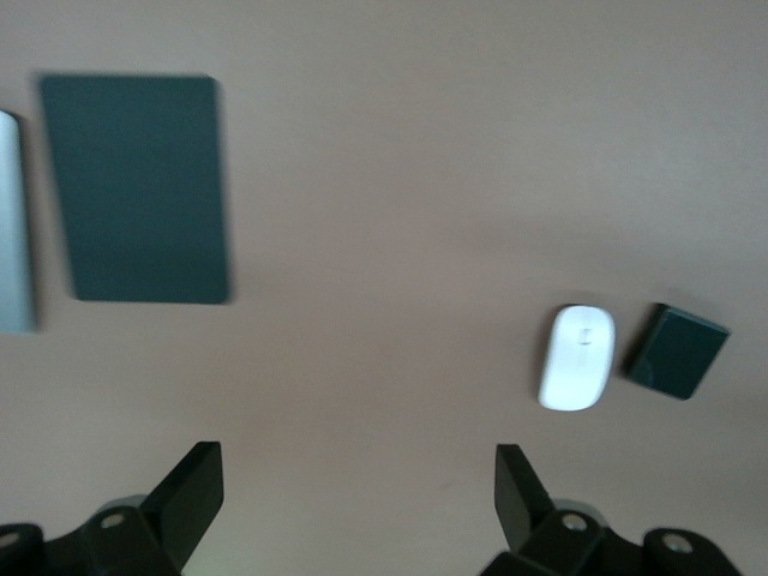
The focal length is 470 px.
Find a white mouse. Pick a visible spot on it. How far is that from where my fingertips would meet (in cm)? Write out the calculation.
Where the fingertips would meet: at (358, 469), depth ≈ 16.4 cm
White mouse: at (577, 369), depth ≈ 45.2 cm
Ahead = object depth - fingertip depth = 45.2 - 16.4 = 28.8 cm
Right of the fingertips ≈ 19.5 cm
Down from the fingertips ≈ 1.2 cm
Total distance = sqrt(ahead^2 + right^2 + down^2) = sqrt(28.8^2 + 19.5^2 + 1.2^2) = 34.8 cm
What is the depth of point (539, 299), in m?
0.455
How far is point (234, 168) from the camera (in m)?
0.421
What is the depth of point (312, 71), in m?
0.399
